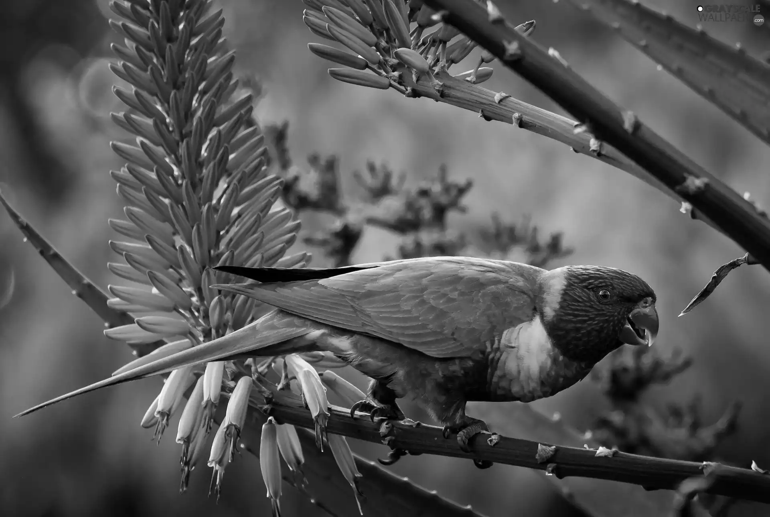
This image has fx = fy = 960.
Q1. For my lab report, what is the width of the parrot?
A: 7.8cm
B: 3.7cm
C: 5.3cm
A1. A

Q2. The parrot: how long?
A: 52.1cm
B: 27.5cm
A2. B

